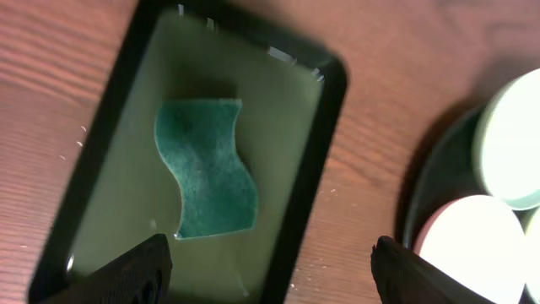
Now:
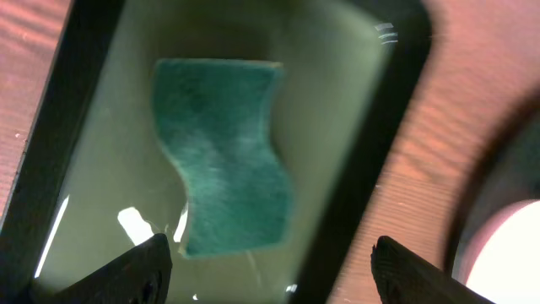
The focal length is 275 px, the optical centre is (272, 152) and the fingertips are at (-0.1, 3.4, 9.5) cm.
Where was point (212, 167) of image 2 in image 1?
[197, 170]
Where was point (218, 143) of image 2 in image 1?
[201, 154]
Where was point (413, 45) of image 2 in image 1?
[336, 83]
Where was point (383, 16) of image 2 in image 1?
[311, 65]
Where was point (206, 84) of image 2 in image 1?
[192, 114]
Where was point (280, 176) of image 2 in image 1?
[246, 177]
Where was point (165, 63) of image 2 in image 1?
[166, 102]
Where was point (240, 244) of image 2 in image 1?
[219, 229]
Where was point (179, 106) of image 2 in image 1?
[173, 129]
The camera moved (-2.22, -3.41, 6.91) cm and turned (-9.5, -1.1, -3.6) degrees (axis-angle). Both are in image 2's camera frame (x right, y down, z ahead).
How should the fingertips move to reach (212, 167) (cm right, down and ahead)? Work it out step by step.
In image 1: (197, 170)
Lens distortion: small
Corrected for the turn = (197, 170) rotated by (9.5, 1.1, 3.6) degrees = (203, 120)
Parallax in y = 120 - 167 = -47 px
Pixels from centre = 120 - 152 = -32 px
Depth = (focal length × move down - pixels from centre × move ahead) / parallax = (275 × (-3.41) - (-32) × 6.91) / (-47) = (-937.75 - (-221.12)) / (-47) = -716.63 / (-47) = 15.2 cm
Right of the camera = (x - centre x) × depth / focal length = (212 - 272) × 15.2 / 275 = -3.3 cm
Down from the camera = (y - centre y) × depth / focal length = (167 - 152) × 15.2 / 275 = 0.8 cm
Offset = (right, down, depth) - fingertips = (-3.3, 0.8, 15.2) - (-0.1, 3.4, 9.5) = (-3.2, -2.6, 5.7) cm
If I closed now, would that point be between the fingertips? no
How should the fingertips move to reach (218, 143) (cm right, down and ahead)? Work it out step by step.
In image 1: (201, 154)
Lens distortion: small
Corrected for the turn = (201, 154) rotated by (9.5, 1.1, 3.6) degrees = (207, 104)
Parallax in y = 104 - 143 = -39 px
Pixels from centre = 104 - 152 = -48 px
Depth = (focal length × move down - pixels from centre × move ahead) / parallax = (275 × (-3.41) - (-48) × 6.91) / (-39) = (-937.75 - (-331.68)) / (-39) = -606.07 / (-39) = 15.5 cm
Right of the camera = (x - centre x) × depth / focal length = (218 - 272) × 15.5 / 275 = -3.0 cm
Down from the camera = (y - centre y) × depth / focal length = (143 - 152) × 15.5 / 275 = -0.5 cm
Offset = (right, down, depth) - fingertips = (-3.0, -0.5, 15.5) - (-0.1, 3.4, 9.5) = (-2.9, -3.9, 6.0) cm
If I closed now, would that point be between the fingertips? no
